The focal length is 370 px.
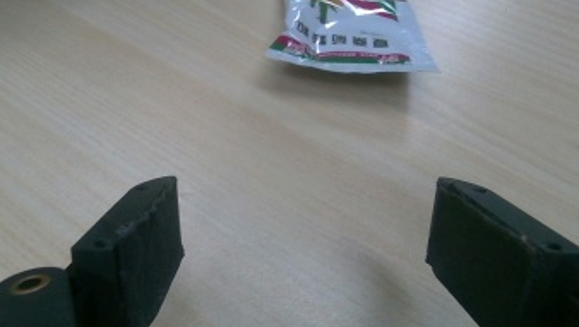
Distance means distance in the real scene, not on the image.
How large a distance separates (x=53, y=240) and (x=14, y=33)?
112mm

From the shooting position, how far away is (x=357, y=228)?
12.9cm

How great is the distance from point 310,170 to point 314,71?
5.4 cm

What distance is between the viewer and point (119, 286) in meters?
0.062

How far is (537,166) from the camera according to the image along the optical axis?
0.153 meters

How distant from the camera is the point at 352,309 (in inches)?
4.47

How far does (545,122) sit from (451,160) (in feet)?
0.175

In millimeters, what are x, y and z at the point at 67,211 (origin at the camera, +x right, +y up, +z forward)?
(-75, -16, 121)

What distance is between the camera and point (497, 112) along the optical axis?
0.168 meters

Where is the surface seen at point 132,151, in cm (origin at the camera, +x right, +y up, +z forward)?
(-5.9, 0.4, 13.7)

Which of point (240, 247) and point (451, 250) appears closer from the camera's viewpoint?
point (451, 250)

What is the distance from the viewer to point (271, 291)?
11.4cm

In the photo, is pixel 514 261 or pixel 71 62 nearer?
pixel 514 261

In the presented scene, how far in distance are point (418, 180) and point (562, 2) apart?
170 millimetres

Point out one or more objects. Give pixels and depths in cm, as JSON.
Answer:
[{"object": "sachet", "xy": [348, 28], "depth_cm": 17.6}]

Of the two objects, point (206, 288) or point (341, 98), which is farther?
point (341, 98)

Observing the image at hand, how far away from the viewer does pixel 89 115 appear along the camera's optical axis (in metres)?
0.144

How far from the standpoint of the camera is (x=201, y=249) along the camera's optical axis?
119 millimetres
